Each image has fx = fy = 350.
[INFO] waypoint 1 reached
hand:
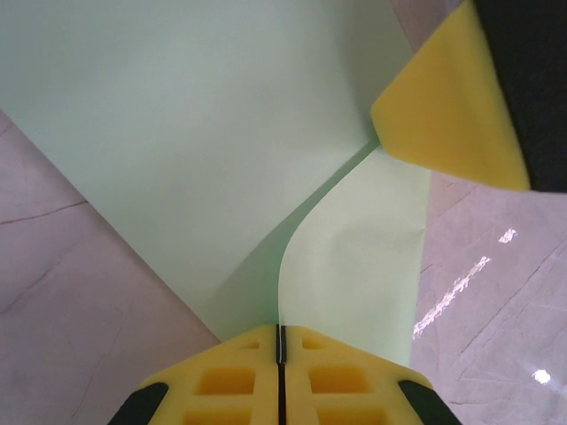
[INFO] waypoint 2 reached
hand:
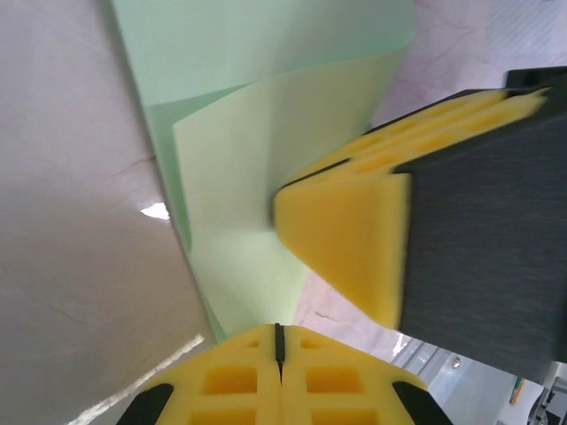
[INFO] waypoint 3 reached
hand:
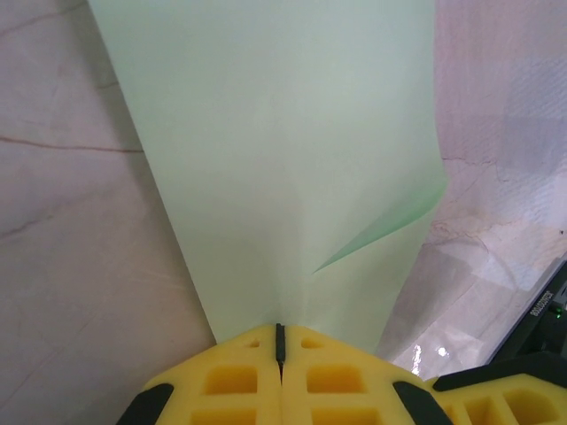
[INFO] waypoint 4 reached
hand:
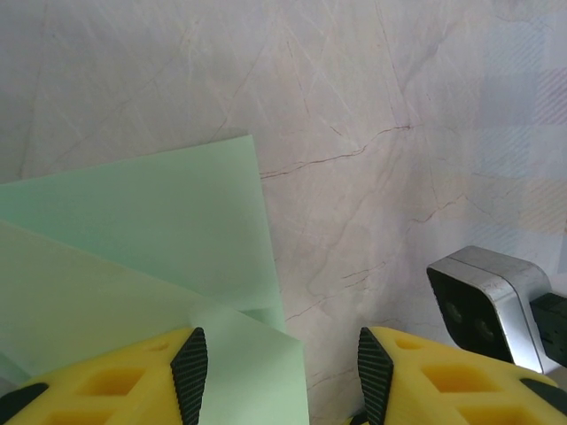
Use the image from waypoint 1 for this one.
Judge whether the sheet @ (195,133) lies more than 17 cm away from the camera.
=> no
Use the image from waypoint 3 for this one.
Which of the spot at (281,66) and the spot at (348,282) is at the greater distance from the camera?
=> the spot at (348,282)
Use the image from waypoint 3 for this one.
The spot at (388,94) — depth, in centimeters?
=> 9.8 cm
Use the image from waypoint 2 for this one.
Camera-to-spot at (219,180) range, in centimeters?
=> 8.3 cm
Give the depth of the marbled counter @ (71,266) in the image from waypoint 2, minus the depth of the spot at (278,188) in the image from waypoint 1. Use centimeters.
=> -2.6 cm
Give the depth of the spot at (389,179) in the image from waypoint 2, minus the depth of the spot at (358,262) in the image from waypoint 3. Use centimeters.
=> -4.5 cm
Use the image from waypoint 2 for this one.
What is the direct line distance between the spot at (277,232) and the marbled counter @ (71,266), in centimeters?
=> 4.9 cm
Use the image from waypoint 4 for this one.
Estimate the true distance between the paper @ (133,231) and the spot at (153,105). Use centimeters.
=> 2.9 cm
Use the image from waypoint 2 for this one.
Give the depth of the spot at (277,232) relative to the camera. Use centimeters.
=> 9.5 cm
